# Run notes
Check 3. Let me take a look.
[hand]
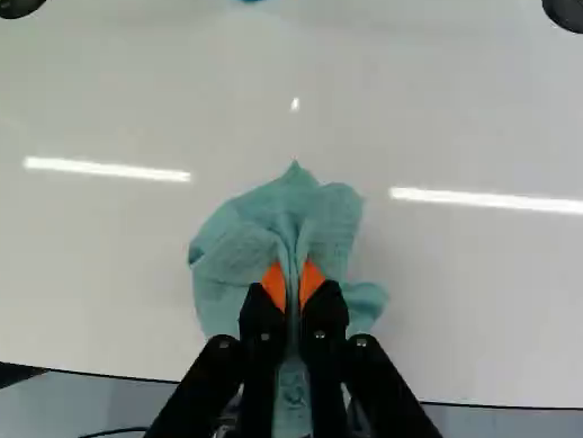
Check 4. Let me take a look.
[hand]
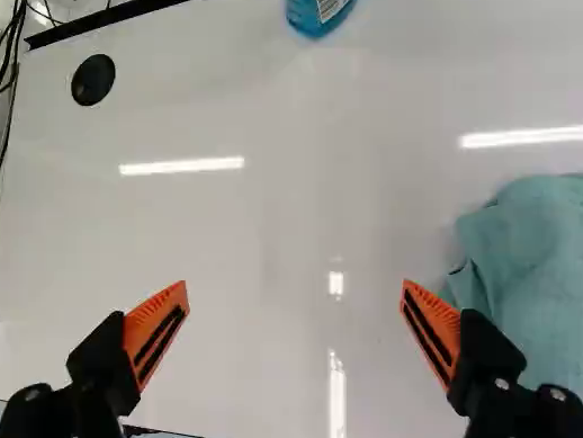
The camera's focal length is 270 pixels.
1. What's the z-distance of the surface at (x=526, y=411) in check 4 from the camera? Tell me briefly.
Roughly 9.7 centimetres from the viewpoint.
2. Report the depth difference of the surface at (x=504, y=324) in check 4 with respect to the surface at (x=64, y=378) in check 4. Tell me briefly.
Approximately -13.1 centimetres.
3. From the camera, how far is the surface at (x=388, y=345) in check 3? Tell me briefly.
23.7 centimetres, roughly.
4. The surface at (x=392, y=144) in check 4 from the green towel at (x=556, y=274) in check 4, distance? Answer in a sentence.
My estimate is 17.9 centimetres.
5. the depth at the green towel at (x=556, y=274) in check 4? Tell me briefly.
Somewhere near 19.6 centimetres.
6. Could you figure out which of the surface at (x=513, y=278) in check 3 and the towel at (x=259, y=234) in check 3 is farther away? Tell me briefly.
Probably the surface at (x=513, y=278) in check 3.
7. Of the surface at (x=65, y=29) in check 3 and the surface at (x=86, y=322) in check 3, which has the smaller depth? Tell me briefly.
Going with the surface at (x=86, y=322) in check 3.
